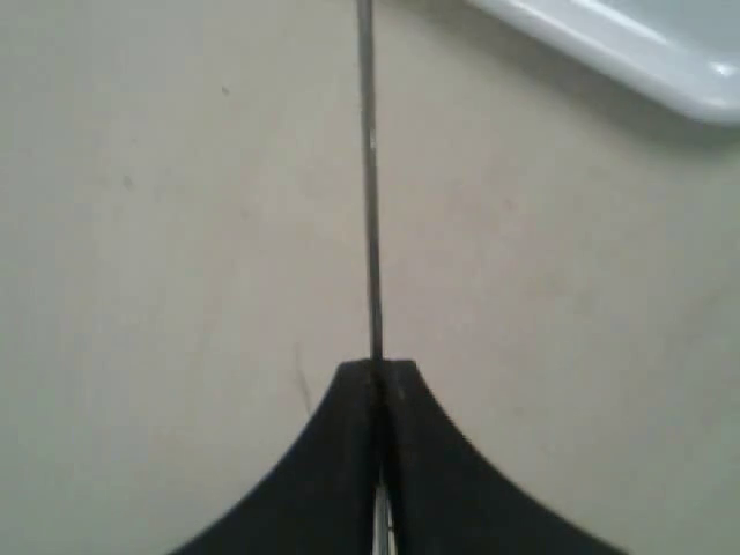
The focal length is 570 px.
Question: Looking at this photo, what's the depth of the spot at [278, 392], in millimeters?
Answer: 300 mm from the camera.

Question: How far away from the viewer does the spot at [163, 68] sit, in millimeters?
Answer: Estimated at 246 mm.

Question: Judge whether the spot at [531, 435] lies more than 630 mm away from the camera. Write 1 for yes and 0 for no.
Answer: 0

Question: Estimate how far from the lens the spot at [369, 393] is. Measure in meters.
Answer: 0.100 m from the camera.

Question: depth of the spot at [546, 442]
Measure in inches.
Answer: About 10.3 in.

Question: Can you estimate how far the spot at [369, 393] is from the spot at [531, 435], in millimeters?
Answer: My estimate is 189 mm.

